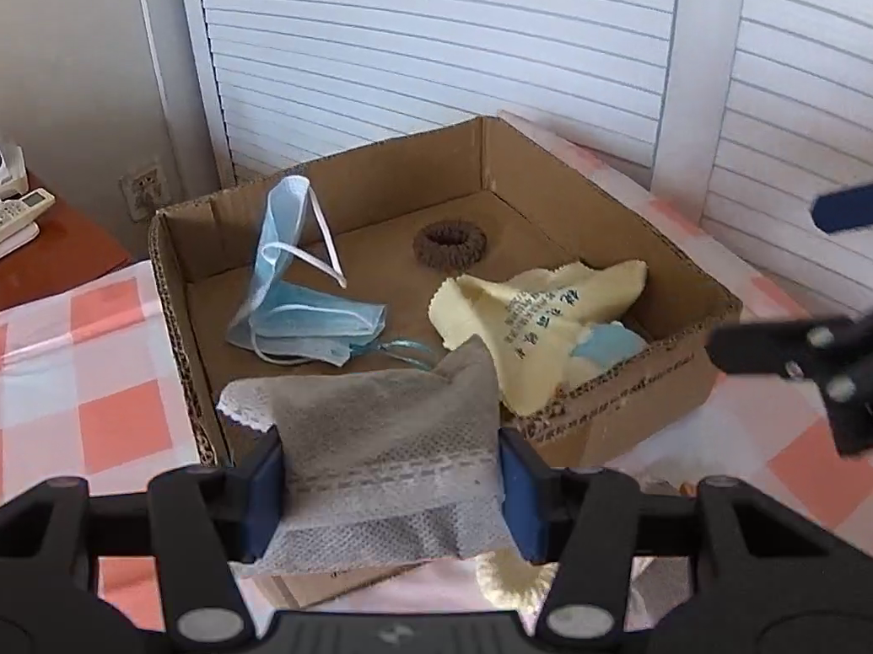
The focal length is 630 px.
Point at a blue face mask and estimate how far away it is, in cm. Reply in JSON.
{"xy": [287, 324], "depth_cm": 35.0}
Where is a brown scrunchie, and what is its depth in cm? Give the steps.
Position in the image: (446, 244)
Edges: (413, 247), (486, 247)
Apparent span = 486 - 413 = 73 px
Real span ≈ 4.7 cm
Depth = focal length · real span / apparent span = 630 · 4.7 / 73 = 40.6 cm
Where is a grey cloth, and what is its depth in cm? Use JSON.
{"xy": [390, 457], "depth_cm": 13.4}
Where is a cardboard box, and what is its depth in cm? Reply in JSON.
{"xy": [484, 172], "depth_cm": 47.1}
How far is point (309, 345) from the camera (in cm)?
34.3
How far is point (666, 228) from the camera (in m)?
0.44
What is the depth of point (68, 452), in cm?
32.3
